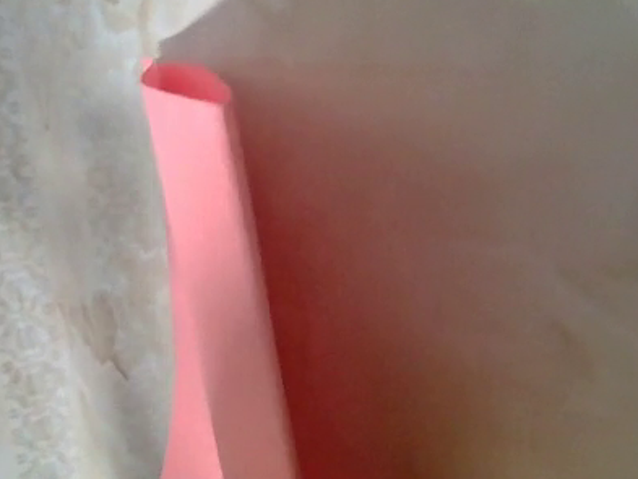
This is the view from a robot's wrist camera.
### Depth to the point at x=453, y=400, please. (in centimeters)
8.2 cm

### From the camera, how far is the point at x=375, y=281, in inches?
3.6 in

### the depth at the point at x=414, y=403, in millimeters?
88 mm

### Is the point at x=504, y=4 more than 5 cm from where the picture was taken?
yes

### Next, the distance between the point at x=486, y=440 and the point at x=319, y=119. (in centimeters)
5.0 cm

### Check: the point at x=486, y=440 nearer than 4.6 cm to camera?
no

